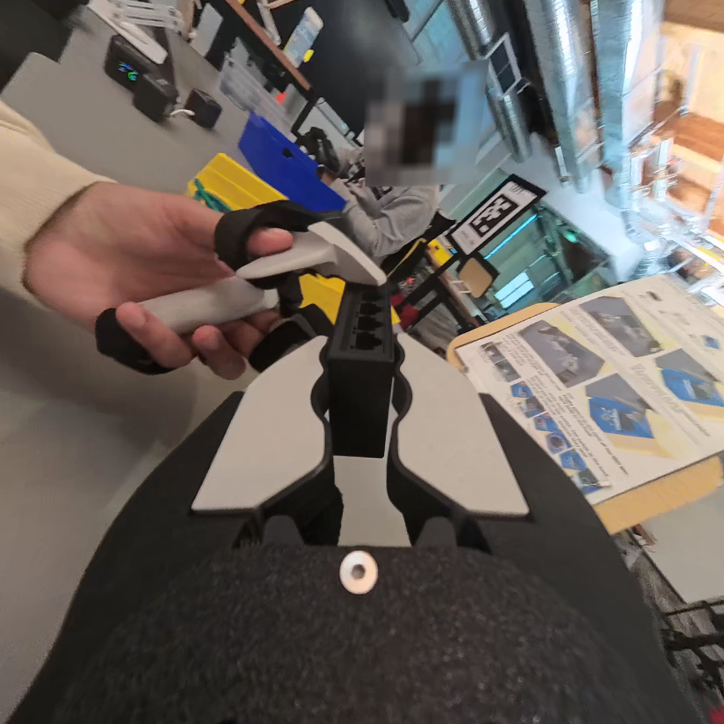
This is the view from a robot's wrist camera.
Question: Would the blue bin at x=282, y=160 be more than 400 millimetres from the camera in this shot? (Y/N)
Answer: Y

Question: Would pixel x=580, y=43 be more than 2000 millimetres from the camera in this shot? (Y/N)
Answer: Y

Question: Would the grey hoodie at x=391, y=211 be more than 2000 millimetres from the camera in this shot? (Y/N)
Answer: N

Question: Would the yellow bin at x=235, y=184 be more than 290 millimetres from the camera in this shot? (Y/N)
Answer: Y

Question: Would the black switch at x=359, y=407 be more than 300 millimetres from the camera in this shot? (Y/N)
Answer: N

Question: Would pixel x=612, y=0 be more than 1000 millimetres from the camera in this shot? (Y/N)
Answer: Y

